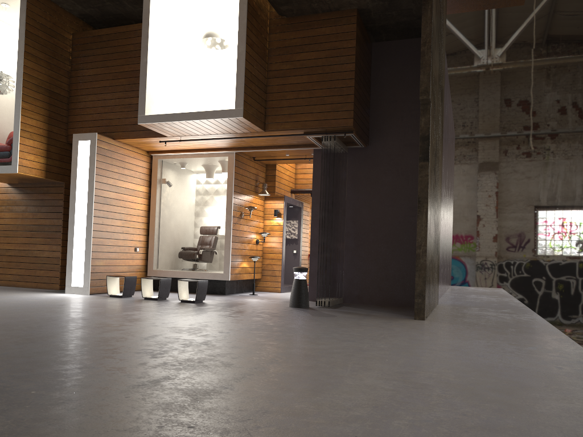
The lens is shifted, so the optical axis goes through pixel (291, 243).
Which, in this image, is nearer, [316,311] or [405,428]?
[405,428]

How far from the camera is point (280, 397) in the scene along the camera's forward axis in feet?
9.91

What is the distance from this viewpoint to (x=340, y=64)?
8.53m

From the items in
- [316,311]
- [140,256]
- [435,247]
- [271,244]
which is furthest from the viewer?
[271,244]

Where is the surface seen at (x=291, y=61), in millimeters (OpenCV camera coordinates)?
(-5, -3189, 8833)

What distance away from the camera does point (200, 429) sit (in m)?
2.41

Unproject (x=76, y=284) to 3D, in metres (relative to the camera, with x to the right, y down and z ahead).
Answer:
(-4.10, 0.77, 9.60)

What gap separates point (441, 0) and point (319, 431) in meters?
8.80

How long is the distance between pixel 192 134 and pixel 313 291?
3790 millimetres

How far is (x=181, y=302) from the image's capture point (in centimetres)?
863

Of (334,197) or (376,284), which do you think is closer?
(334,197)

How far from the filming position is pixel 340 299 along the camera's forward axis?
941 cm

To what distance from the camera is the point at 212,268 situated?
12472 mm

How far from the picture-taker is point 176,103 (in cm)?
959

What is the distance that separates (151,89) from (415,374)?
280 inches

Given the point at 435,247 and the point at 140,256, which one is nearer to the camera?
the point at 435,247

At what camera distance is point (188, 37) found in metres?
9.93

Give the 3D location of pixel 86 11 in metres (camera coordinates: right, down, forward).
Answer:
(-4.21, -4.78, 10.35)

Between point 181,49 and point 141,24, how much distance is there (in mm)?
1035

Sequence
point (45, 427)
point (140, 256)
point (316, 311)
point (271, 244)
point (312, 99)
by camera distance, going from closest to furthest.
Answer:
point (45, 427) < point (316, 311) < point (312, 99) < point (140, 256) < point (271, 244)

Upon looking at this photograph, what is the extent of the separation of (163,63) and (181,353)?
662 centimetres

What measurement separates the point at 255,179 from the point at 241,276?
228 centimetres

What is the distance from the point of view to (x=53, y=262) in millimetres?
10427
